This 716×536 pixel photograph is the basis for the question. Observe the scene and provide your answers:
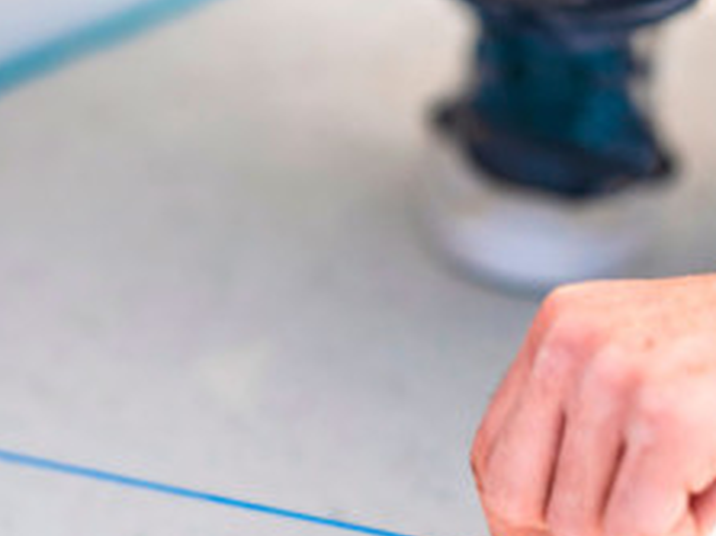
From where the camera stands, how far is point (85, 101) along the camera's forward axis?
118 centimetres

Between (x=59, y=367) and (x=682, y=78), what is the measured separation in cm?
61

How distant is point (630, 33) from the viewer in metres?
1.00

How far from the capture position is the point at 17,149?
1104 mm

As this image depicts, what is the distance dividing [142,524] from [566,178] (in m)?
0.39

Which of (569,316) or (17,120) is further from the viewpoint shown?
(17,120)

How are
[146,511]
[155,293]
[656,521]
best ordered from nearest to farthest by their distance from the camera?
[656,521] < [146,511] < [155,293]

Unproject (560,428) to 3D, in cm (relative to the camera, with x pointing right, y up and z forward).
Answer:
(7, -6, 58)

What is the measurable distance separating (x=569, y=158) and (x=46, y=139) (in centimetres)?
38

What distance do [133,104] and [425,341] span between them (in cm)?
34

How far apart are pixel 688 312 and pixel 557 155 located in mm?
467

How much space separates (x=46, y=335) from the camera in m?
0.93

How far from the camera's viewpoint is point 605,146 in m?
1.04

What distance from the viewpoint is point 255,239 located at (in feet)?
3.45

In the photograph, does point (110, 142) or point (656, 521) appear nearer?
point (656, 521)

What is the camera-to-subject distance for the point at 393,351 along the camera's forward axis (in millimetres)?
965

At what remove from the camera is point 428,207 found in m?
1.07

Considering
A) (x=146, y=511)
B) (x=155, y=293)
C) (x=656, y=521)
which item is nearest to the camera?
(x=656, y=521)

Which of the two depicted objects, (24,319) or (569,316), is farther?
(24,319)

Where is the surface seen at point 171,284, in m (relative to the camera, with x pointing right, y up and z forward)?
(-0.12, -0.01, 1.00)

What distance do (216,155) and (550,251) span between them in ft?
0.87

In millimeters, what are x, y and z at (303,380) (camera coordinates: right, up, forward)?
(-33, -68, 932)

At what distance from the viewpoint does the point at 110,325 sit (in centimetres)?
95
